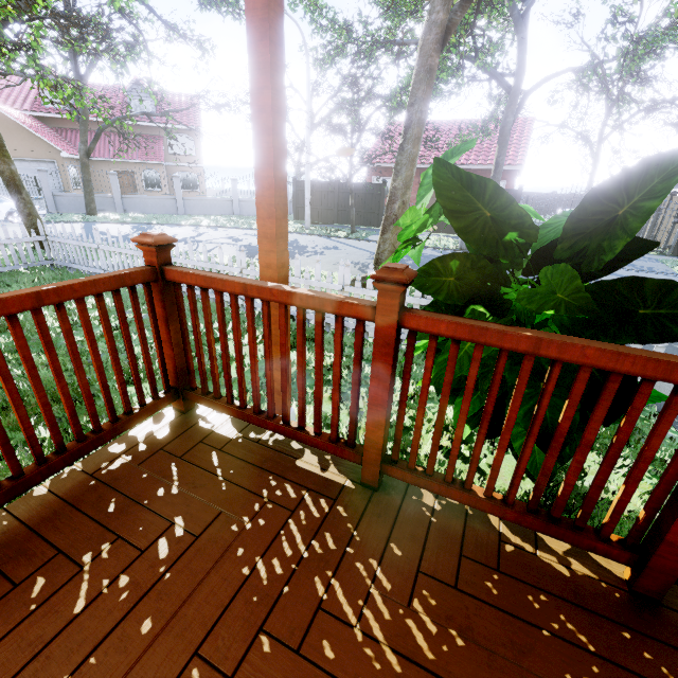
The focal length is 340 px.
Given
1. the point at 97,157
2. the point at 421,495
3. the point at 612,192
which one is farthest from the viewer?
the point at 97,157

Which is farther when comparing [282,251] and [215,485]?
[282,251]

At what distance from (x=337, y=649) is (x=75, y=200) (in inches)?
1104

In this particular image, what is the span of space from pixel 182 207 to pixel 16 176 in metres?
14.4

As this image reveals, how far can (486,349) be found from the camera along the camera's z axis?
58.8 inches

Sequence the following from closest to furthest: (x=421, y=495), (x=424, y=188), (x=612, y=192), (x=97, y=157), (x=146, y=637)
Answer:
1. (x=146, y=637)
2. (x=612, y=192)
3. (x=421, y=495)
4. (x=424, y=188)
5. (x=97, y=157)

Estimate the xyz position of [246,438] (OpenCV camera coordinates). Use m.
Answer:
(-0.54, 0.58, 1.98)

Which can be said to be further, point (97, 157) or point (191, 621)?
point (97, 157)

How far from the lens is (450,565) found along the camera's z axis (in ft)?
4.44

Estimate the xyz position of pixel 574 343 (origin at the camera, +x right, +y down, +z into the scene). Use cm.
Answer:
(75, 2, 108)

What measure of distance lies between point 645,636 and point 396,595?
845 millimetres

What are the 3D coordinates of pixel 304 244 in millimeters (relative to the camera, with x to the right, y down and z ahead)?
(-1493, -4112, 14703)

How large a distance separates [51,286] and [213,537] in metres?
1.23

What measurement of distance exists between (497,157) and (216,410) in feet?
54.5

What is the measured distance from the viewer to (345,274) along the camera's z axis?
17.0ft

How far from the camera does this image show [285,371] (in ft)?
5.52

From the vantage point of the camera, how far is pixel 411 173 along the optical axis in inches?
283

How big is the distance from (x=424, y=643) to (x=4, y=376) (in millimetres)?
1804

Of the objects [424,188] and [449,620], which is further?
[424,188]

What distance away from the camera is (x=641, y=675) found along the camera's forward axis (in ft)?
3.49

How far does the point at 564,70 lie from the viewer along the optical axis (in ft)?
46.6

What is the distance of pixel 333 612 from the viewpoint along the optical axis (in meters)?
1.19

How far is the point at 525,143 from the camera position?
70.2 ft
